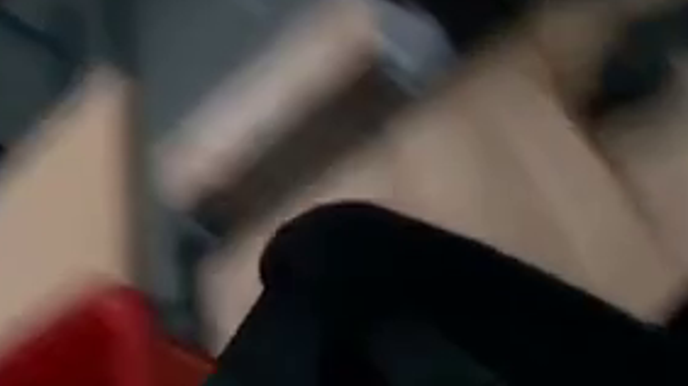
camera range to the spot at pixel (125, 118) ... 94 centimetres.
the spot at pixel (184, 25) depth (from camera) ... 274 centimetres.
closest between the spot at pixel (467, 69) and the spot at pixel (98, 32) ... The spot at pixel (467, 69).
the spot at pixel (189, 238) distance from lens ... 79 centimetres.
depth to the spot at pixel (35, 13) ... 367 centimetres.
